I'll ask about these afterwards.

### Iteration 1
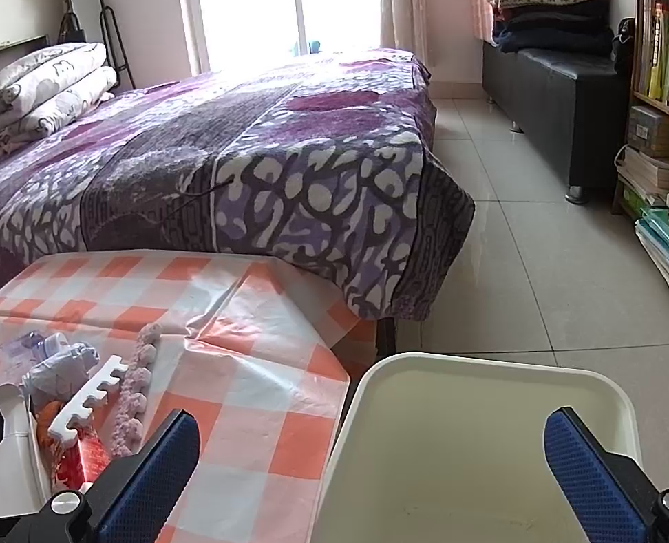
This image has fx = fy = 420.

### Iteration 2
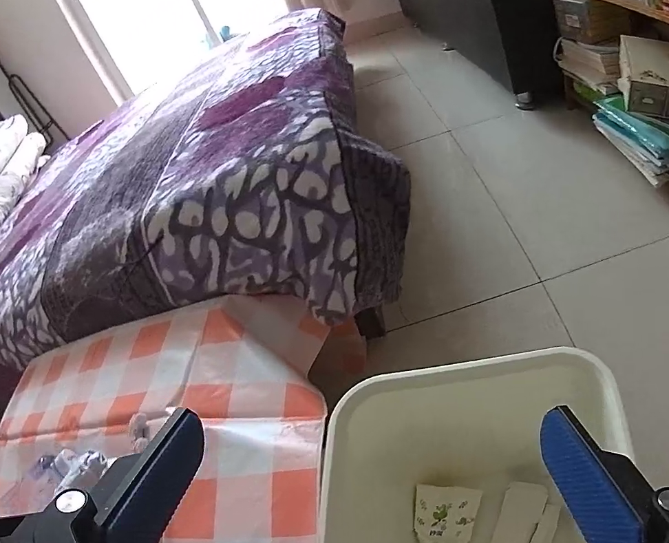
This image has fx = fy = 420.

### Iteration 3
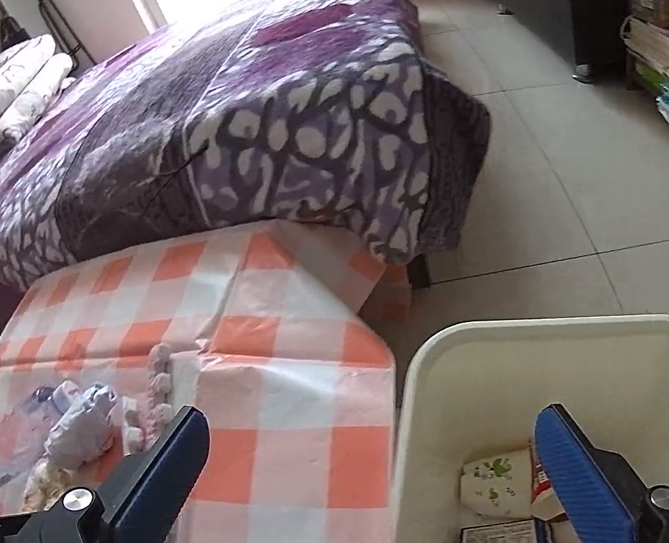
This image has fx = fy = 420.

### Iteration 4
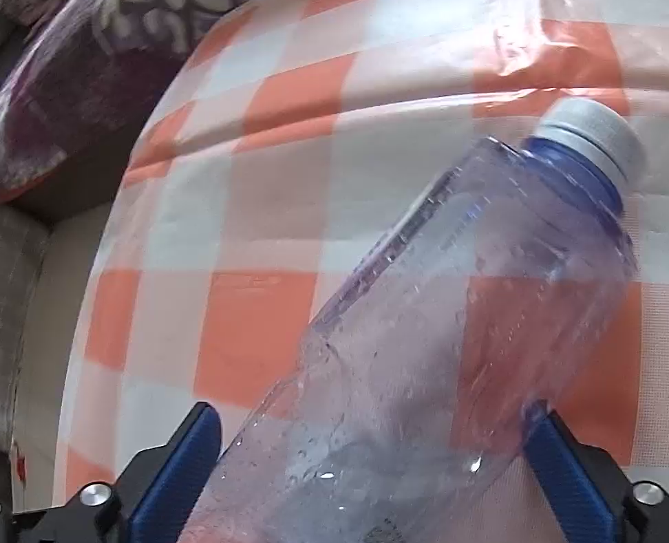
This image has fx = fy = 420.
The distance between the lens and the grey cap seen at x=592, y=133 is 9 cm.
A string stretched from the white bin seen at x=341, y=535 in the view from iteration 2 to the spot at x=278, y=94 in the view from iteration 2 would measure 65 cm.
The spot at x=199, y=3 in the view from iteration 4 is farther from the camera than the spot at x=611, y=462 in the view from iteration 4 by 26 cm.
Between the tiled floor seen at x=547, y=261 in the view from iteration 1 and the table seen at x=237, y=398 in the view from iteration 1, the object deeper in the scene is the tiled floor.
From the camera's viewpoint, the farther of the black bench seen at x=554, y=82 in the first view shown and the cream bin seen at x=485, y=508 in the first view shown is the black bench.
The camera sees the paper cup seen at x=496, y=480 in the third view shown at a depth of 40 cm.
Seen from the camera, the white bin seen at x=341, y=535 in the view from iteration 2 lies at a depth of 27 cm.
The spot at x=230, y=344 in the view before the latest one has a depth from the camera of 35 cm.
